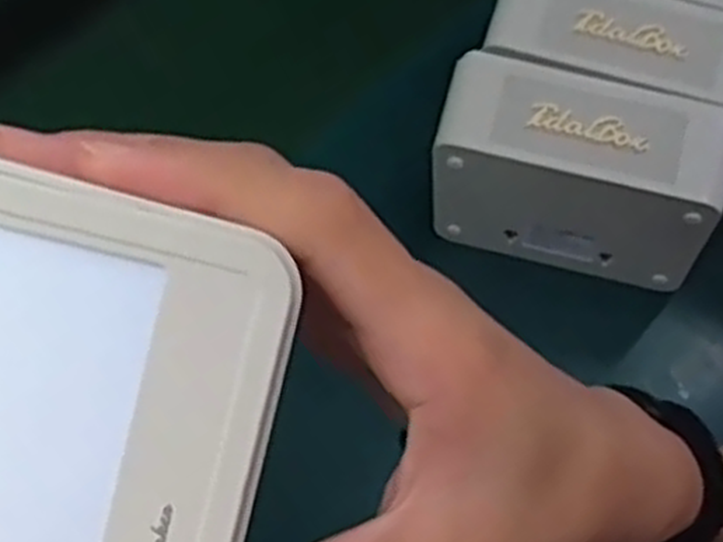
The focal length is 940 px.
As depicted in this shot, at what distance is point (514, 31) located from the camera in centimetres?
46.2

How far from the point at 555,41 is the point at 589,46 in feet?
0.05

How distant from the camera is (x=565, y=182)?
0.44 meters

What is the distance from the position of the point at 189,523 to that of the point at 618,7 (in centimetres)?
37.9

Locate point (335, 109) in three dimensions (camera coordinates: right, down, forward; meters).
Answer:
(-0.016, -0.107, 0.655)

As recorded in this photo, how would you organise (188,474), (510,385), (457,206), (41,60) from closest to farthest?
1. (188,474)
2. (510,385)
3. (457,206)
4. (41,60)

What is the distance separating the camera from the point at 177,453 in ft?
0.52

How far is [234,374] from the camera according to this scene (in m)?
0.16

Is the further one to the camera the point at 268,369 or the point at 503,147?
the point at 503,147

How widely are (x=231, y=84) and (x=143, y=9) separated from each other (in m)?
0.07

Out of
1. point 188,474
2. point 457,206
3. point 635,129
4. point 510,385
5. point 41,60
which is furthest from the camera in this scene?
point 41,60

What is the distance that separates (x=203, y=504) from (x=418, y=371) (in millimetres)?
48

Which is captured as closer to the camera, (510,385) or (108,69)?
(510,385)

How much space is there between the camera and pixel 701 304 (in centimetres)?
50.4

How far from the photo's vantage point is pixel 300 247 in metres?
0.17

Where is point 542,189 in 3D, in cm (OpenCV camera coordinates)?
(8.7, -3.8, 45.0)

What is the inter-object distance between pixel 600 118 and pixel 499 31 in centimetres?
6.9

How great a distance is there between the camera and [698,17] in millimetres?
457

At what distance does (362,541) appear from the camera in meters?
0.19

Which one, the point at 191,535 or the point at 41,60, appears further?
the point at 41,60

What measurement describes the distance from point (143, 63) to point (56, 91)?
0.07 m

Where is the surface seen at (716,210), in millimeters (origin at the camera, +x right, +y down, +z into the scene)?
(161, -27, 420)

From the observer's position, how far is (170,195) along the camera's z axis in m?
0.16
